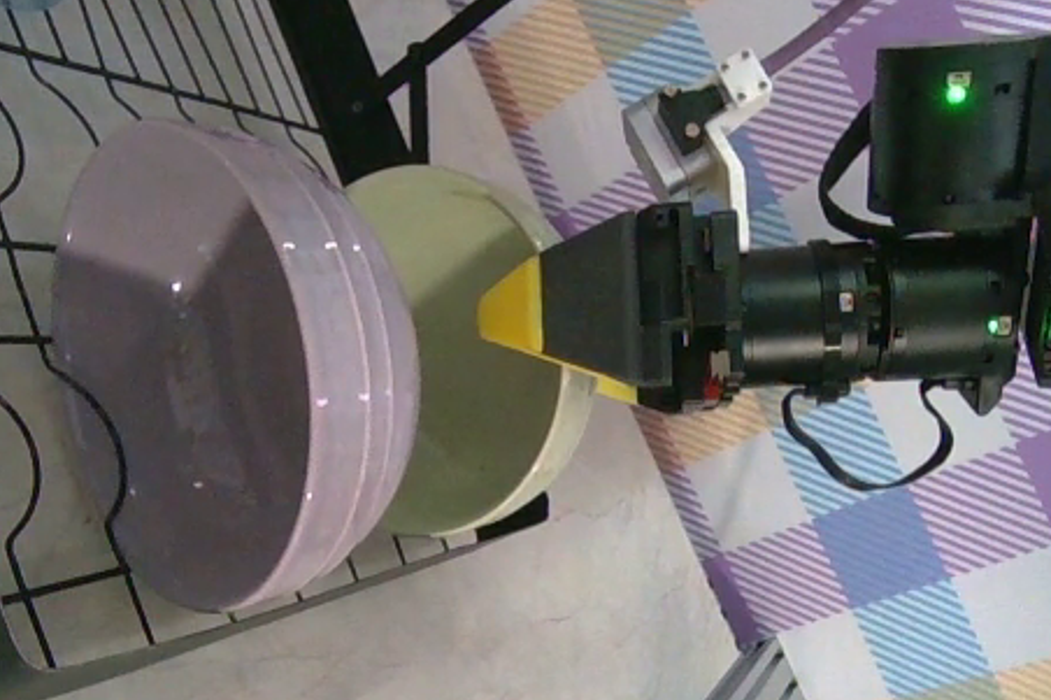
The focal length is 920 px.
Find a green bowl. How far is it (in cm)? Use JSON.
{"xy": [466, 380], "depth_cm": 39.3}
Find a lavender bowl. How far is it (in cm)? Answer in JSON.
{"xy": [210, 368], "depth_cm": 33.7}
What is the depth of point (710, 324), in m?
0.329
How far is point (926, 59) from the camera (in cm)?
30.4
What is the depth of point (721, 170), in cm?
36.4
